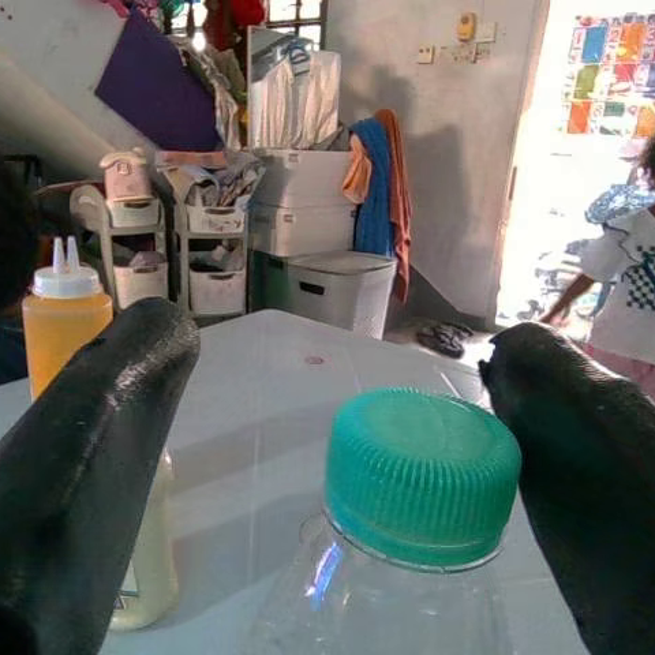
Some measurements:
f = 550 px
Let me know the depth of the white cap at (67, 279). 34.3 centimetres
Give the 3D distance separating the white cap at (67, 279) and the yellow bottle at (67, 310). 2.2 centimetres
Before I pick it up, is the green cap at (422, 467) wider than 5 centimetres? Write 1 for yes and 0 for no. 0
